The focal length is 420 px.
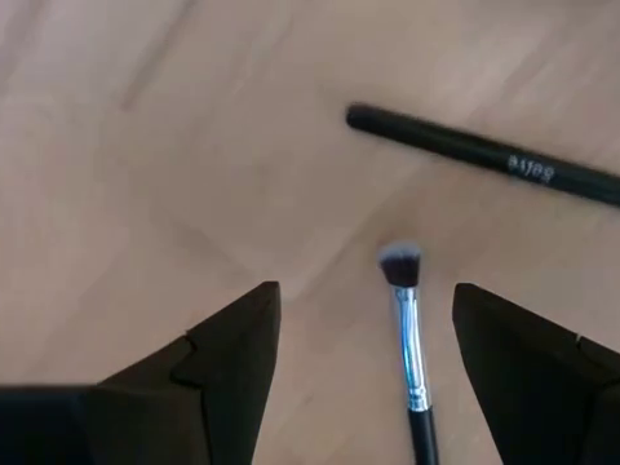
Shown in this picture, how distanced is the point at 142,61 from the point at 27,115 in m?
0.036

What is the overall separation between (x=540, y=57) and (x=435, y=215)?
4.6 centimetres

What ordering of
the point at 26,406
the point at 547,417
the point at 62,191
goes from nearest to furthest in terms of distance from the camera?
the point at 26,406 < the point at 547,417 < the point at 62,191

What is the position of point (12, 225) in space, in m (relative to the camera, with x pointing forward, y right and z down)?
(0.127, -0.087, -0.002)

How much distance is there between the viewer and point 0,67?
11.2cm

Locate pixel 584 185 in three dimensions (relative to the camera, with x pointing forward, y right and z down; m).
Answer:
(0.103, 0.070, -0.012)

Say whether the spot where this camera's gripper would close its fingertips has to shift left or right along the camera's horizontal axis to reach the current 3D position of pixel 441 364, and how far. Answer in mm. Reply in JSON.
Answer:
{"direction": "right", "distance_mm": 24}

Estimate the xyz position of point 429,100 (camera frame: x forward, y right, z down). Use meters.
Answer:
(0.104, 0.030, -0.033)

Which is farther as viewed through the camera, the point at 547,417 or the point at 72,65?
the point at 72,65

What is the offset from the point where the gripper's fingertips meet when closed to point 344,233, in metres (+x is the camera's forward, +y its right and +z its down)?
(0.009, -0.007, -0.018)

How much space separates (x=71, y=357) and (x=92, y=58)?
9.3 cm

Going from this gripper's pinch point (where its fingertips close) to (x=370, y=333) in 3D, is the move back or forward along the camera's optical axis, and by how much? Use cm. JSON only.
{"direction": "forward", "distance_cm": 1.8}

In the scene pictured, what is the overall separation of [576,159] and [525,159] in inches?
0.59

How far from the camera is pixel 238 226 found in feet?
0.393

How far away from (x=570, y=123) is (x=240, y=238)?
0.302ft

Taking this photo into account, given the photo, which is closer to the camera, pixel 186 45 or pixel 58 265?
pixel 186 45

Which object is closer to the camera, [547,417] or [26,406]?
[26,406]

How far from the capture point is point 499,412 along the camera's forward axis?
0.082 meters

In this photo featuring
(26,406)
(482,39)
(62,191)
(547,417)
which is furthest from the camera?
(62,191)

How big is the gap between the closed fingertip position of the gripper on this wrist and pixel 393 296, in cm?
1.5

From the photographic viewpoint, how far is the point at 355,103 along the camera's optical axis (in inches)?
4.16

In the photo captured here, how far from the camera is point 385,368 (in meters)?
0.130

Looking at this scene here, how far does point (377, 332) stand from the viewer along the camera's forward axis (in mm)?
126

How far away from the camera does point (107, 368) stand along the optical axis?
140 mm

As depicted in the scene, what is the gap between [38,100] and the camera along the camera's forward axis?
11.4 centimetres

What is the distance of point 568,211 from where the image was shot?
0.356 ft
